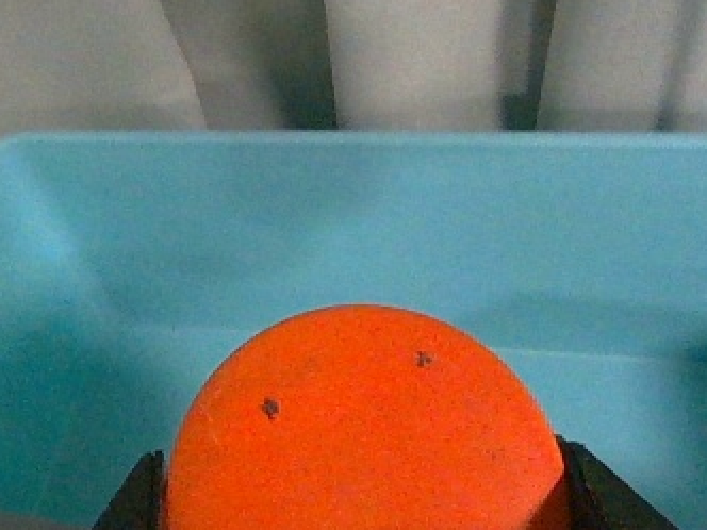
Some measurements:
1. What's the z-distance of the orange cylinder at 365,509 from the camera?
8.6cm
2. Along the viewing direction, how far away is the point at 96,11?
25.5cm
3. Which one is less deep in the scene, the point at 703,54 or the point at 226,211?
the point at 703,54
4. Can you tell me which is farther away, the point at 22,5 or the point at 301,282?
the point at 301,282
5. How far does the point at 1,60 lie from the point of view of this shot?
27.3cm
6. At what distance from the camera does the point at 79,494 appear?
30.2cm
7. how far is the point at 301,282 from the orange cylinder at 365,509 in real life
22.6cm
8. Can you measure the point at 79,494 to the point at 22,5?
17.3cm
